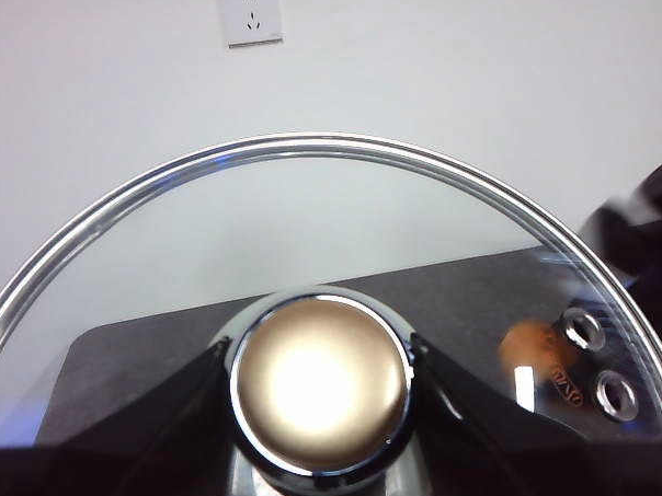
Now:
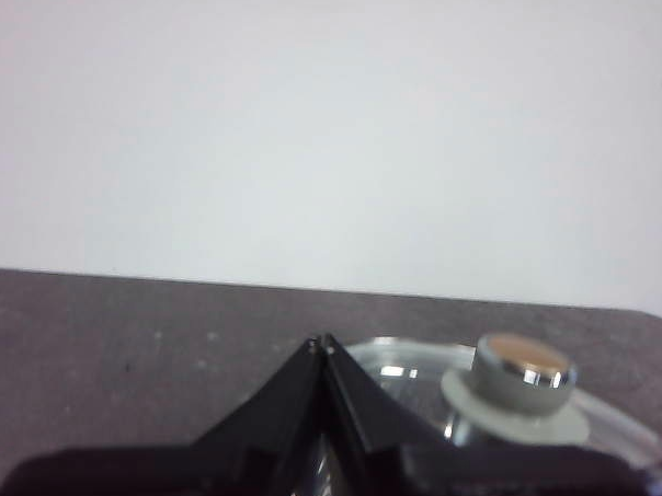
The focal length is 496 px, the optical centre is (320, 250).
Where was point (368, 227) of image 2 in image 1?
[426, 211]
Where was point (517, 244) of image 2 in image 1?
[573, 184]
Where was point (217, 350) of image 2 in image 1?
hidden
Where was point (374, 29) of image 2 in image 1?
[396, 44]
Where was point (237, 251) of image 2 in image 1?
[318, 259]
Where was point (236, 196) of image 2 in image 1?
[307, 219]
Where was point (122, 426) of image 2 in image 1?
hidden
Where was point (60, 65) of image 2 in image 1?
[146, 163]
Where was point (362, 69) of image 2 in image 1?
[392, 84]
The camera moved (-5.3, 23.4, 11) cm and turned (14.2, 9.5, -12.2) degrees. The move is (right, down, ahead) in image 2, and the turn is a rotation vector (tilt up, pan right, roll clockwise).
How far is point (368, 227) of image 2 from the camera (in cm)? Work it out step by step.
Match in image 1: (426, 211)
Lens distortion: small
With the camera's turn undone = (426, 211) rotated by (-14.2, -9.5, 12.2) degrees = (336, 348)
Disparity in y = 348 − 227 = 121 px
Pixels from centre = 348 − 250 = 98 px
Depth = (focal length × move down − pixels from centre × move ahead) / disparity = (496 × 23.4 − 98 × 11) / 121 = (11606.4 − 1078) / 121 = 10528.4 / 121 = 87.0 cm
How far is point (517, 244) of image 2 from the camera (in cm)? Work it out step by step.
Match in image 1: (573, 184)
Lens distortion: small
With the camera's turn undone = (573, 184) rotated by (-14.2, -9.5, 12.2) degrees = (474, 351)
Disparity in y = 351 − 244 = 107 px
Pixels from centre = 351 − 250 = 101 px
Depth = (focal length × move down − pixels from centre × move ahead) / disparity = (496 × 23.4 − 101 × 11) / 107 = (11606.4 − 1111) / 107 = 10495.4 / 107 = 98.1 cm
